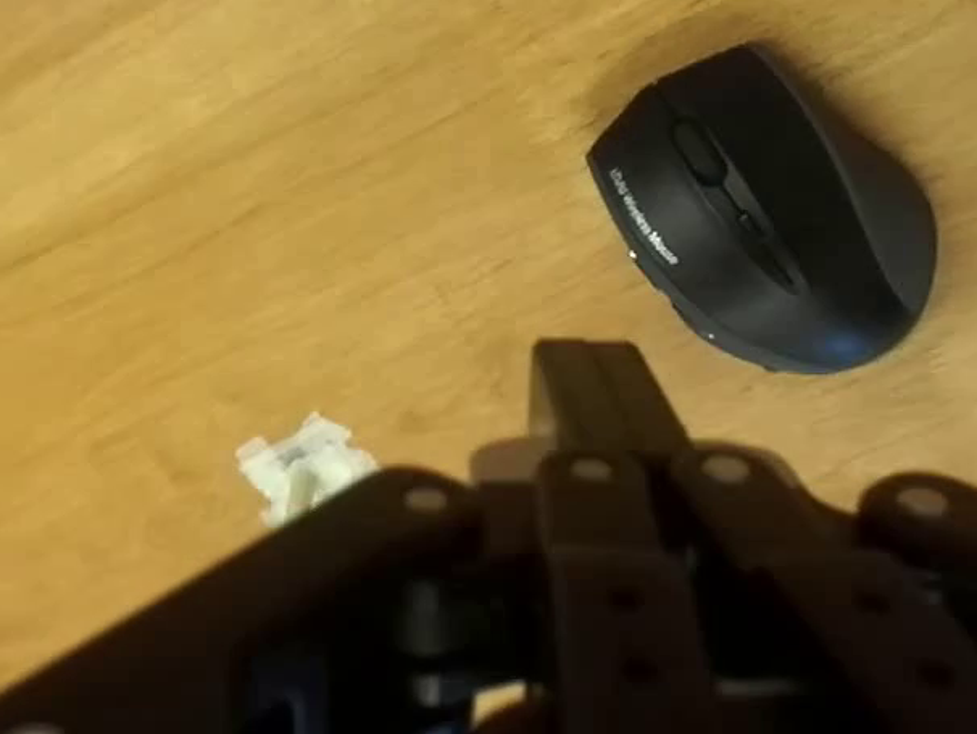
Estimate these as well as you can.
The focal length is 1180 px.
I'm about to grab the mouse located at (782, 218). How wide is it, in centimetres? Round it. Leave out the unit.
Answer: 7
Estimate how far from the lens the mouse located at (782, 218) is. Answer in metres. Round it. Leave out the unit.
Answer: 0.31
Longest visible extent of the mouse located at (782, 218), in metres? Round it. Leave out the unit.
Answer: 0.10
